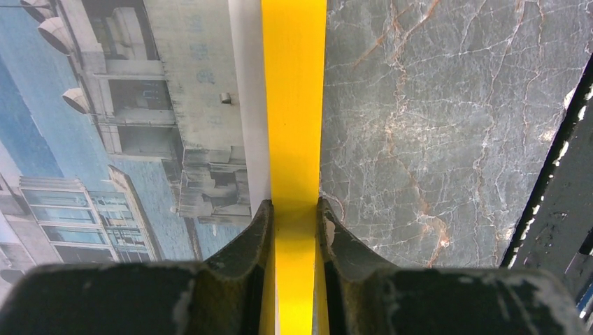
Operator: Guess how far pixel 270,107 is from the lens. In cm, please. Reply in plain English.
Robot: It's roughly 11.3 cm from the lens.
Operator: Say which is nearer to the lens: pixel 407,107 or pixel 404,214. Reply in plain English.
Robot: Pixel 407,107, by the look of it.
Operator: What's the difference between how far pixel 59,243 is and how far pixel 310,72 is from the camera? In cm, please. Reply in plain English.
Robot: Approximately 12.4 cm.
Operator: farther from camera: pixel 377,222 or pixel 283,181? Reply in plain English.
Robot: Pixel 377,222, I'd say.
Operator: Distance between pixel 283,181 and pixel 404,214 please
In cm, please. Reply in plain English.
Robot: approx 10.6 cm
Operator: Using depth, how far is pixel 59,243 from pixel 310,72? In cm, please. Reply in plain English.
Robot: Around 24.6 cm, point to point.
